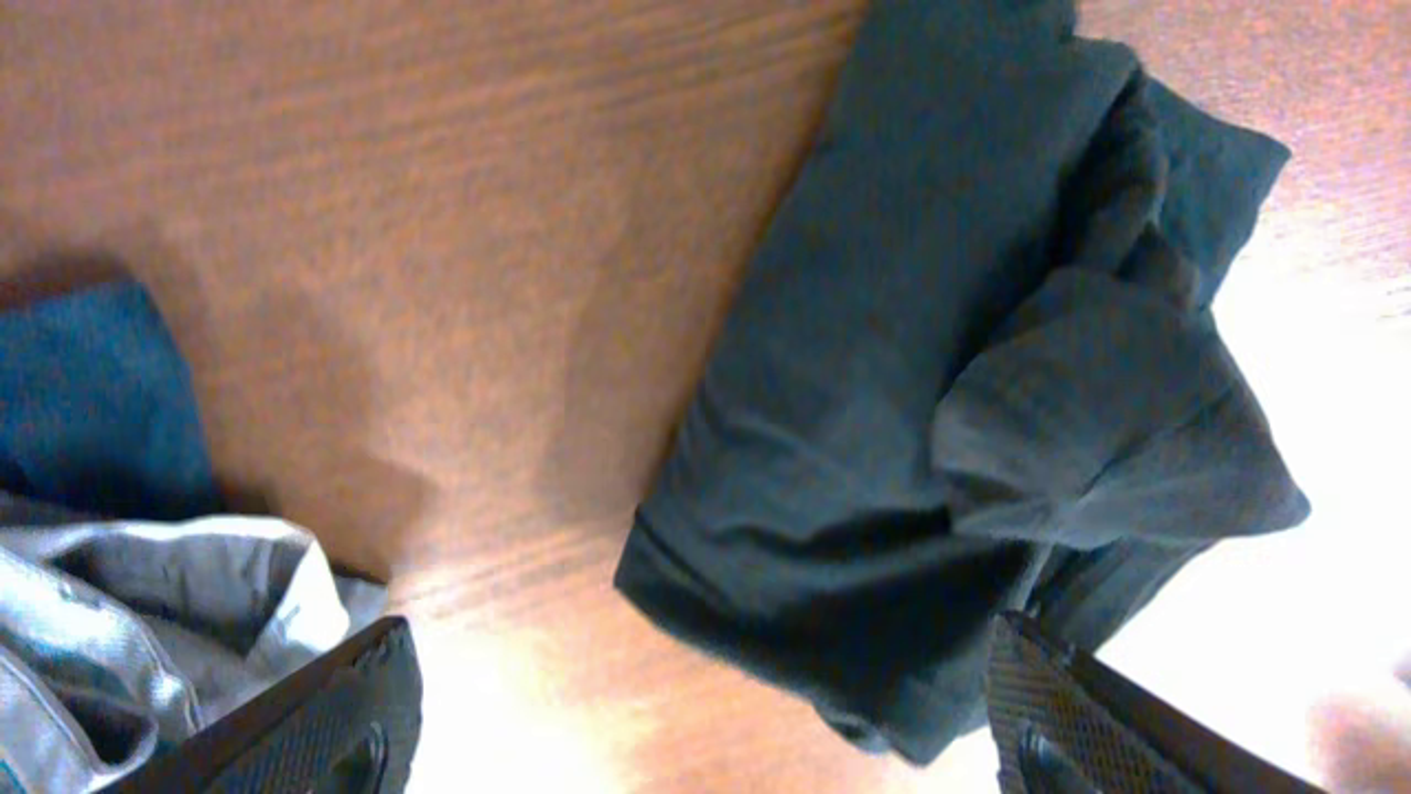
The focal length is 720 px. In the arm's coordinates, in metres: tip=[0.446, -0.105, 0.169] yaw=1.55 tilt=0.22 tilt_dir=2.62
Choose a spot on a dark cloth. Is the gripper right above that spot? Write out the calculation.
Dark cloth: pixel (973, 448)
Spot straight below the gripper: (655, 364)
Error right in the image ≈ 0.077 m
Error up in the image ≈ -0.001 m
Image right, in the arm's axes = (cos(yaw), sin(yaw)) = (cos(1.55), sin(1.55)) = (0.021, 1.000)
Image up, in the arm's axes = (-sin(yaw), cos(yaw)) = (-1.000, 0.021)
Move = error right * image right + error up * image up = 0.077 * (0.021, 1.000) + (-0.001) * (-1.000, 0.021) = (0.003, 0.077) m
New position = tip + move = (0.446, -0.105) + (0.003, 0.077) = (0.449, -0.028) m
Length of the move = sqrt(0.003^2 + 0.077^2) = 0.077 m
Lined up (within 0.02 m)? 0.077 >= 0.02, so no
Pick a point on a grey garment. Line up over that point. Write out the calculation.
Grey garment: pixel (223, 620)
Spot straight below the gripper: (655, 364)
Error right in the image ≈ -0.148 m
Error up in the image ≈ -0.080 m
Image right, in the arm's axes = (cos(yaw), sin(yaw)) = (cos(1.55), sin(1.55)) = (0.021, 1.000)
Image up, in the arm's axes = (-sin(yaw), cos(yaw)) = (-1.000, 0.021)
Move = error right * image right + error up * image up = -0.148 * (0.021, 1.000) + (-0.080) * (-1.000, 0.021) = (0.077, -0.150) m
New position = tip + move = (0.446, -0.105) + (0.077, -0.150) = (0.523, -0.255) m
Length of the move = sqrt(0.077^2 + (-0.150)^2) = 0.169 m
Lined up to begin with (within 0.02 m)? 0.169 >= 0.02, so no
